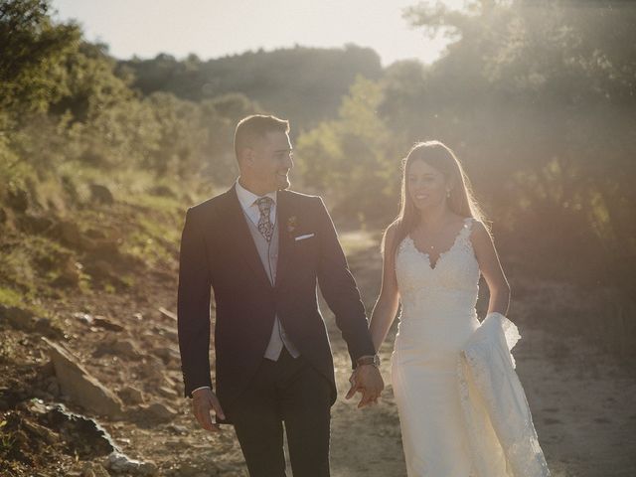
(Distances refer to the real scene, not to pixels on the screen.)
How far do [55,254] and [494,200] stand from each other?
47.3ft

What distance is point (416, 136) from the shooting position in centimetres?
2641

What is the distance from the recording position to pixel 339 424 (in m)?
8.69

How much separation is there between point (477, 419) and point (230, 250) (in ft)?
5.78

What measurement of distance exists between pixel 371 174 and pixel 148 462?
4028cm

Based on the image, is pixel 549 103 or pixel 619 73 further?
pixel 549 103

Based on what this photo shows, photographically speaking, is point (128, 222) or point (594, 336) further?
point (128, 222)

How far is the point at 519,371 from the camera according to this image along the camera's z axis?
10852 mm

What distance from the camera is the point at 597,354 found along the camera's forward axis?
11297 mm

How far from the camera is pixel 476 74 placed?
22672 mm

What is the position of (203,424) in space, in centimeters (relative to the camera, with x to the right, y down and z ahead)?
(-57, 93, 390)

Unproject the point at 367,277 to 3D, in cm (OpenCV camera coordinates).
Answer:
(132, 105, 2106)

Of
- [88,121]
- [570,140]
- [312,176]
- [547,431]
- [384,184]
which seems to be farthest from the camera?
[312,176]

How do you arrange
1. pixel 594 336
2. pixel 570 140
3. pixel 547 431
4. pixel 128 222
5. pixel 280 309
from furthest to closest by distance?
pixel 128 222, pixel 570 140, pixel 594 336, pixel 547 431, pixel 280 309

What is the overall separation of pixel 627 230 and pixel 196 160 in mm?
38271

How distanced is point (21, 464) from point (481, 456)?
12.7 ft

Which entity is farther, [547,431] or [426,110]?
[426,110]

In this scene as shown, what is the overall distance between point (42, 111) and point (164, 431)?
15.5 m

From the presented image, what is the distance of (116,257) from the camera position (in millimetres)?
16453

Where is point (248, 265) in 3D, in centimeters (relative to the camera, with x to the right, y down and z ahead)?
(-36, 14, 405)

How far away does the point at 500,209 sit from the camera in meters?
24.6

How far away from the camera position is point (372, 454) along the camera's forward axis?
25.1 feet

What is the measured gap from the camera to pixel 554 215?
73.3 feet
